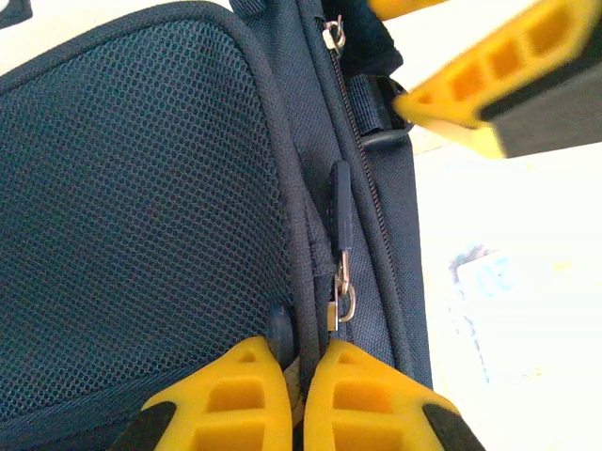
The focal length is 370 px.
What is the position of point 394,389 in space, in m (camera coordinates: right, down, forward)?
(0.019, 0.030, 0.068)

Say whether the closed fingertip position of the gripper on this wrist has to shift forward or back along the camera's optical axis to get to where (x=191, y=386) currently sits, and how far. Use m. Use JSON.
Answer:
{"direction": "back", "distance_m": 0.024}

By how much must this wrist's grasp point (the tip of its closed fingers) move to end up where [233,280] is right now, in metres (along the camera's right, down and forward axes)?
(-0.018, -0.019, 0.013)

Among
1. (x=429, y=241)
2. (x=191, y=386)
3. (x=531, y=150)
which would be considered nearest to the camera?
(x=191, y=386)

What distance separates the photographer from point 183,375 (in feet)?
0.36

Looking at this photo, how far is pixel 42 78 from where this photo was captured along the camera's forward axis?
0.12m

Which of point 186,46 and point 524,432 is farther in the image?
point 524,432

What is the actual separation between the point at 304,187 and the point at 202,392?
52mm

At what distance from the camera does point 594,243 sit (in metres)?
0.31

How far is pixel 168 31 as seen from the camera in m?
0.10

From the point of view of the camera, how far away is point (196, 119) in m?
0.11

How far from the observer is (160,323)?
0.364 ft

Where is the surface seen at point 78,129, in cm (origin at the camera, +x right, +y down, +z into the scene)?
(-6.8, -3.1, 11.5)

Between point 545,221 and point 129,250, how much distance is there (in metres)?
0.31

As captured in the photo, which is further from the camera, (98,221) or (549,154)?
(549,154)

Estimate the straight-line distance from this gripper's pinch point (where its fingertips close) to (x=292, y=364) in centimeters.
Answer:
1.6

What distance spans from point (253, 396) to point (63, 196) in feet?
0.30

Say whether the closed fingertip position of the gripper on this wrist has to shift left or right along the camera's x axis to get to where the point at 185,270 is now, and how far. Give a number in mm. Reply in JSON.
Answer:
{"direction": "left", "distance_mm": 33}

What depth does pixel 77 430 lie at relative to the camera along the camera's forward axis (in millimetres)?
112

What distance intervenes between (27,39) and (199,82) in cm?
17.3

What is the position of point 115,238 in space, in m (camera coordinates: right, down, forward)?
(-0.056, 0.003, 0.114)

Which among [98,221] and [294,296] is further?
[98,221]

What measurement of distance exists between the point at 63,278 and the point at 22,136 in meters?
0.05

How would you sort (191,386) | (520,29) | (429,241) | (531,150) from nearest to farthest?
(191,386) → (520,29) → (531,150) → (429,241)

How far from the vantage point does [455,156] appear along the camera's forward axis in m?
0.27

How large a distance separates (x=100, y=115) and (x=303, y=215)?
7.3 cm

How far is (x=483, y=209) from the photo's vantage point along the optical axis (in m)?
0.28
